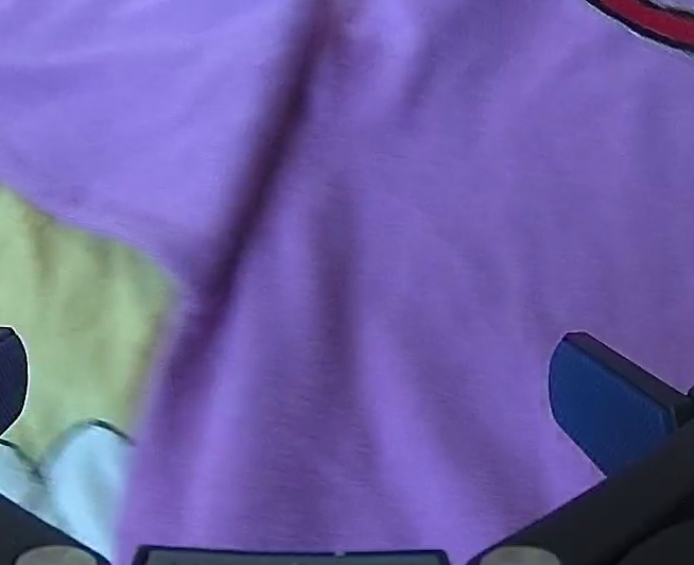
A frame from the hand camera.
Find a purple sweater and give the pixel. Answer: (515,205)
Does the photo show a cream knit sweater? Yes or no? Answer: No.
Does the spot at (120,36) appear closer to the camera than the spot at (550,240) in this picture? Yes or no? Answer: No.
